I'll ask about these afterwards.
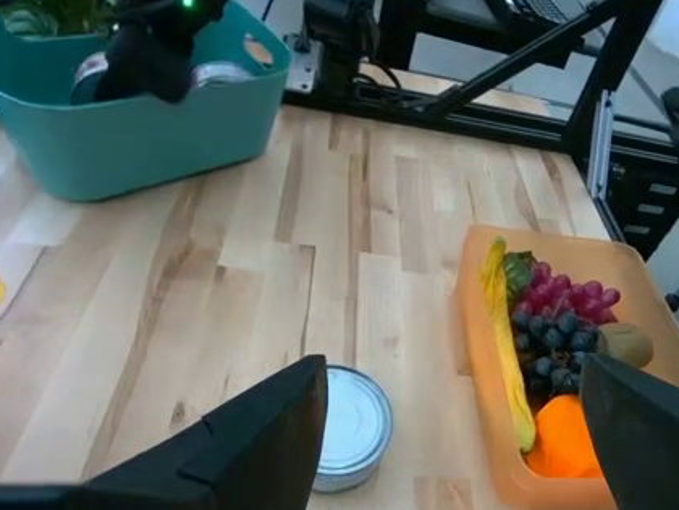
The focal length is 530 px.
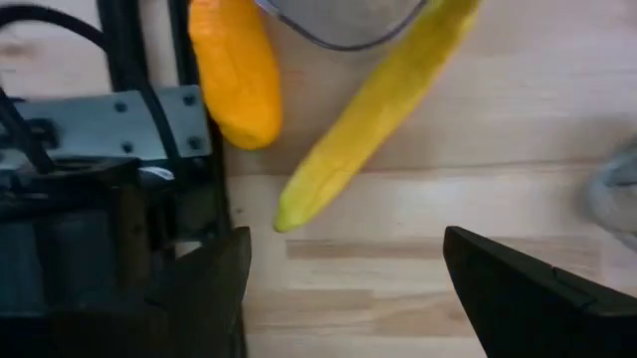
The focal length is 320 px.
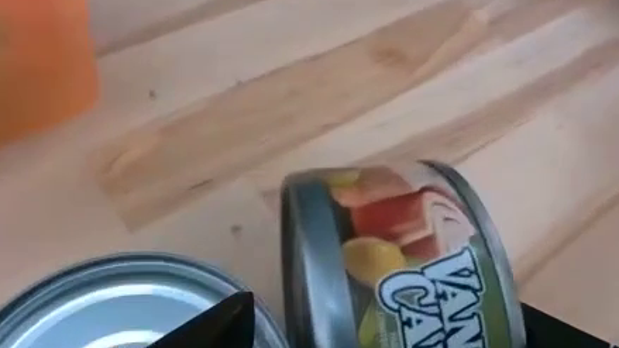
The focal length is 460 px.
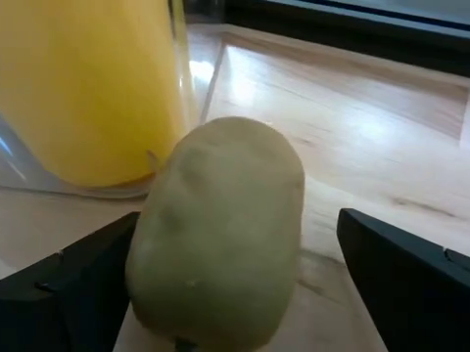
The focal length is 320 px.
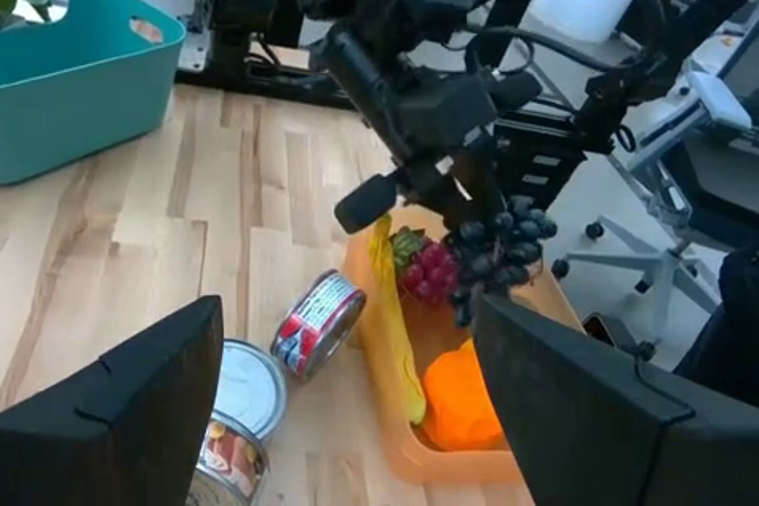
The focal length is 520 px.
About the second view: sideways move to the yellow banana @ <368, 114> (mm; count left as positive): -21
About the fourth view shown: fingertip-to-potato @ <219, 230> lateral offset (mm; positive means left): 10
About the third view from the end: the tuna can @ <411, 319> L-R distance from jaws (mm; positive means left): -3
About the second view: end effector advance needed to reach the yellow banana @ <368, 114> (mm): 121
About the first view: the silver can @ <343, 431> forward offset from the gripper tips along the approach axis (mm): 205
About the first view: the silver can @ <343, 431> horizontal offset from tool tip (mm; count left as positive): 56
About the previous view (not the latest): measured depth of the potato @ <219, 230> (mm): 77
